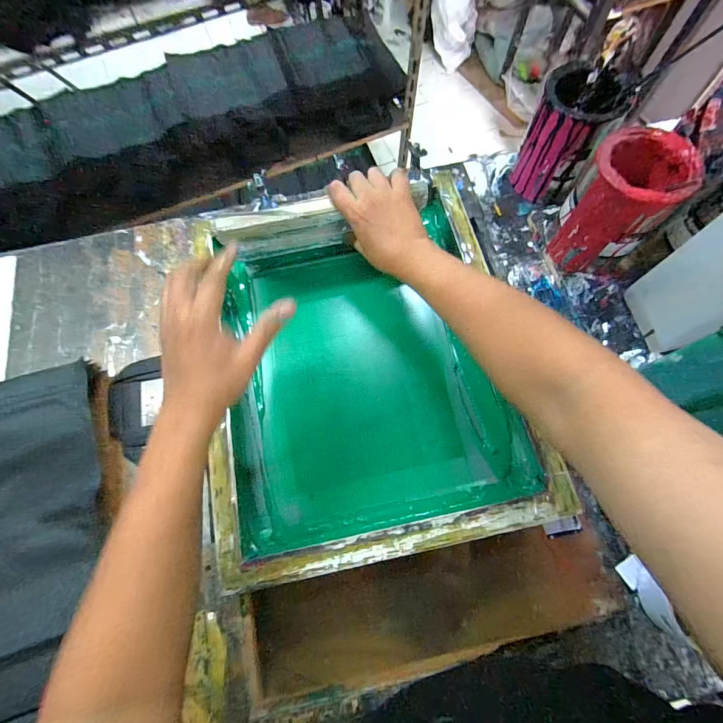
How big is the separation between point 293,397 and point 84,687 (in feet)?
1.042

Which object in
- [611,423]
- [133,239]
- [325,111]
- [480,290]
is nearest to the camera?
[611,423]

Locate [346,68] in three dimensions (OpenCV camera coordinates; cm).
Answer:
(-5.2, -101.9, 126.4)

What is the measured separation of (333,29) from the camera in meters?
1.279

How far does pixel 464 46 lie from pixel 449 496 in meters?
2.384

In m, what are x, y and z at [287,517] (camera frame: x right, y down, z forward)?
(-0.091, 0.192, 0.446)

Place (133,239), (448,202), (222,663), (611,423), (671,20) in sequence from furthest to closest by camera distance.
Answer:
(671,20)
(133,239)
(448,202)
(222,663)
(611,423)

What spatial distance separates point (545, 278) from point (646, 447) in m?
0.372

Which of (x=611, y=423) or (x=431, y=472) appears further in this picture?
(x=431, y=472)

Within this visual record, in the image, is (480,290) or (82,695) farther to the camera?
(480,290)

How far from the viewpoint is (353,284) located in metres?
0.553

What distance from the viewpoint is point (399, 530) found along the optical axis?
15.75 inches

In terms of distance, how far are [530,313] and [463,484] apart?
23.4 cm

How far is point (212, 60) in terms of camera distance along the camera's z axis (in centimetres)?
126.6

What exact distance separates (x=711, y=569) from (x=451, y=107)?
91.74 inches

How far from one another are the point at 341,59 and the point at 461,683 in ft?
5.443

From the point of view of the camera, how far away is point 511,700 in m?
0.360

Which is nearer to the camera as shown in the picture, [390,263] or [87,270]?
[390,263]

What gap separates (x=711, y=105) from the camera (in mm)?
421

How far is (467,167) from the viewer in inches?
24.25

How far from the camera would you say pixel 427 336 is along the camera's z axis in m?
0.511

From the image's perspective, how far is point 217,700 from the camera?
0.388 metres

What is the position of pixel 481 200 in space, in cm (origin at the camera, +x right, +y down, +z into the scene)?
(19.6, -26.2, 59.2)
